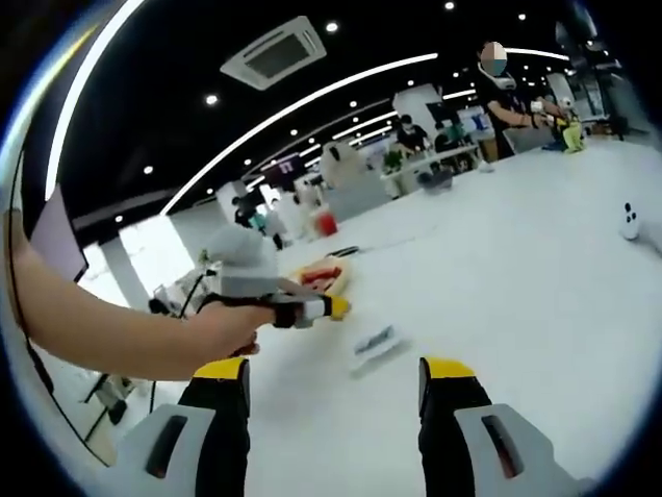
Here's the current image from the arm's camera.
**Question:** For this image, determine the depth of the spot at pixel (x=246, y=281). Report lengths in meters. Just the number.
**Answer:** 0.20

**Question:** Depth to the spot at pixel (x=256, y=194), please. Report lengths in meters. Just the number.
**Answer:** 3.95

**Question:** How far are the spot at pixel (x=256, y=194) and the spot at pixel (x=483, y=153) from each other (meters)? Just the number.
**Answer:** 4.76

**Question:** How far away from the viewer does the spot at pixel (x=333, y=325) sit (meters)? Just the number.
**Answer:** 0.33

**Question:** Tell me the distance from the camera to the spot at pixel (x=417, y=144). Report lengths in meters. Just the number.
**Answer:** 3.51

**Question:** Could you estimate how far the spot at pixel (x=483, y=153) is from the camera (meters)? Just the number.
**Answer:** 3.56

